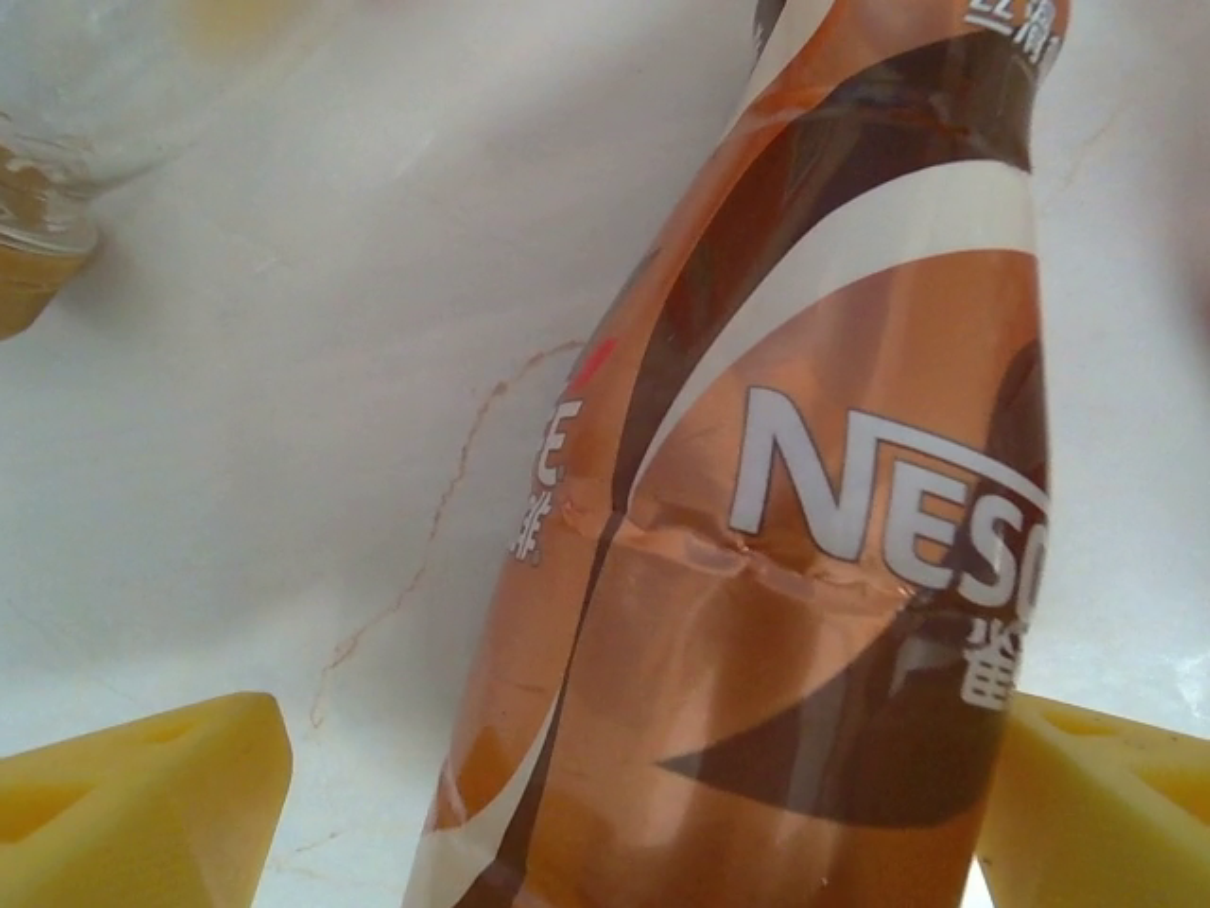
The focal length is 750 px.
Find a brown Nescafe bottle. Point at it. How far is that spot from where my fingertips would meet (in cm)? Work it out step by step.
Where the fingertips would meet: pixel (618, 729), depth ≈ 9.4 cm
Brown Nescafe bottle: pixel (832, 568), depth ≈ 6.2 cm
Ahead = object depth - fingertip depth = 6.2 - 9.4 = -3.2 cm
Right of the fingertips ≈ 1.7 cm
Down from the fingertips ≈ -2.5 cm
Total distance = √(ahead² + right² + down²) = √((-3.2)² + 1.7² + (-2.5)²) = 4.4 cm
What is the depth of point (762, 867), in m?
0.061
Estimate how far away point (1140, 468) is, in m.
0.115
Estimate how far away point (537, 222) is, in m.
0.117
